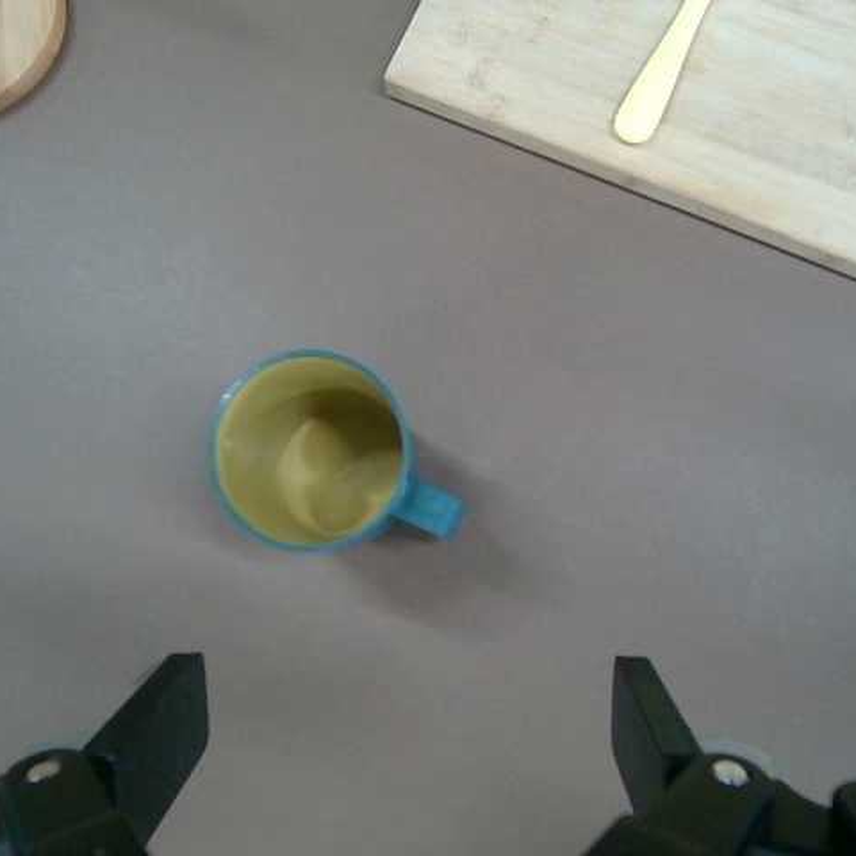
Up or down in the image: which way must the rectangular wooden cutting board at (830, 125) move to reach the cup at (311, 437)?
down

gripper right or left of the rectangular wooden cutting board at (830, 125)?
left

Can you tell me which way the gripper should slide sideways to avoid the cup at (311, 437)?
right

Is it true that advancing the gripper 10 cm would make its fingertips overshoot the rectangular wooden cutting board at (830, 125)? (Y/N)
N

